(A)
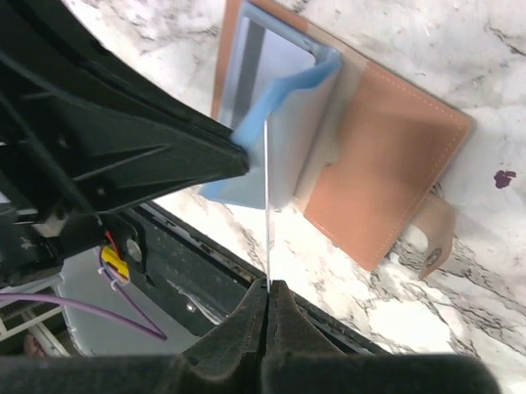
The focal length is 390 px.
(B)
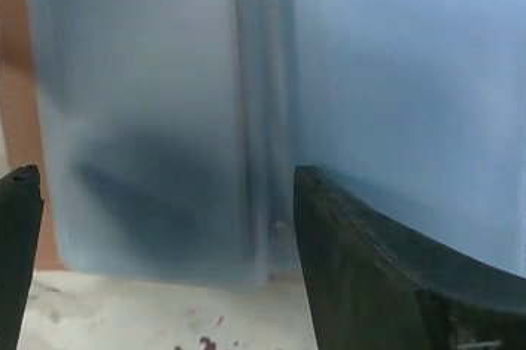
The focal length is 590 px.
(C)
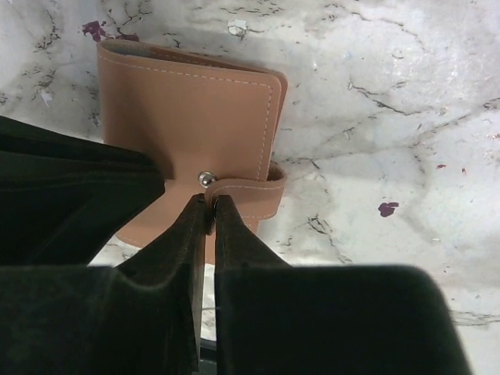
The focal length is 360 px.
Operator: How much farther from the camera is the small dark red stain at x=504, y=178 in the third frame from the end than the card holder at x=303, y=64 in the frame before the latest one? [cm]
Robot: 2.7 cm
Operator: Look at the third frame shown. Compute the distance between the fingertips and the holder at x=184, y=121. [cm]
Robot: around 3.6 cm
